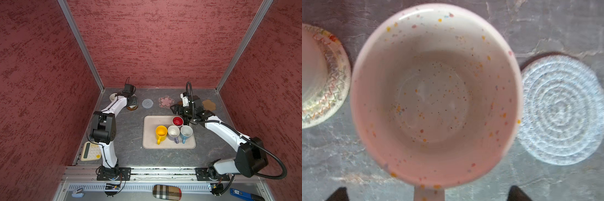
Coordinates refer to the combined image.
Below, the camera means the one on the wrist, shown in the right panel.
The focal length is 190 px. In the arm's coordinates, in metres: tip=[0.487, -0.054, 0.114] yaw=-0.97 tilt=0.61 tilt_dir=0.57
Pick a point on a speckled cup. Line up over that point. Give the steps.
Speckled cup: at (433, 99)
Going straight down, the gripper lands at: (426, 191)
Offset right in the picture ≈ 0.009 m
Offset up in the picture ≈ 0.056 m
Picture right, in the arm's axes = (cos(yaw), sin(yaw)) = (cos(-0.97), sin(-0.97)) = (0.565, -0.825)
Picture up, in the arm's axes = (-sin(yaw), cos(yaw)) = (0.825, 0.565)
Move = offset right × picture right + offset up × picture up = 0.009 × (0.565, -0.825) + 0.056 × (0.825, 0.565) = (0.051, 0.024) m
New position = tip + move = (0.487, -0.054) + (0.051, 0.024) = (0.538, -0.030) m
Length of the move = √(0.051² + 0.024²) = 0.056 m
Already lined up (within 0.02 m)? 0.056 ≥ 0.02, so no
